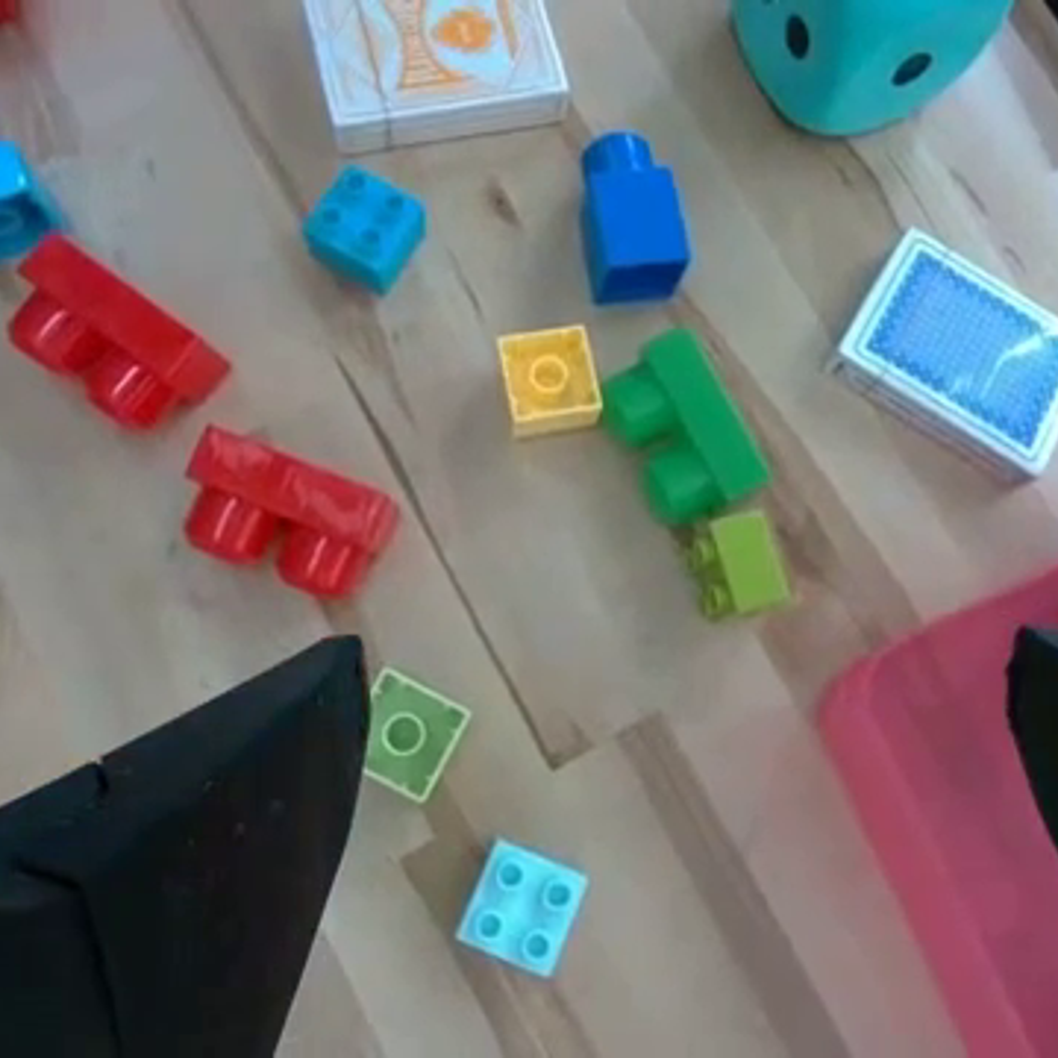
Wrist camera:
- what depth is the long green block located at (674, 415) at
Use centimeters.
= 33.7
- Could you tell me how long the long green block located at (674, 415) is in the real world? Use centimeters.
= 6.0
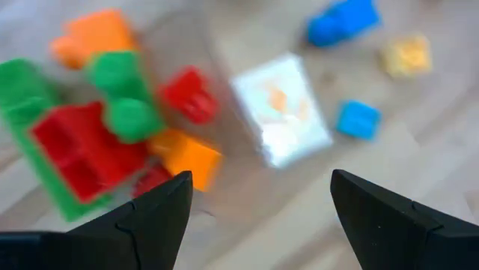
- what depth is the green block located at (133, 121) at
Use centimeters.
= 16.0
- Could you tell me how long the green block located at (133, 121) is in the real world? Use centimeters.
= 6.0
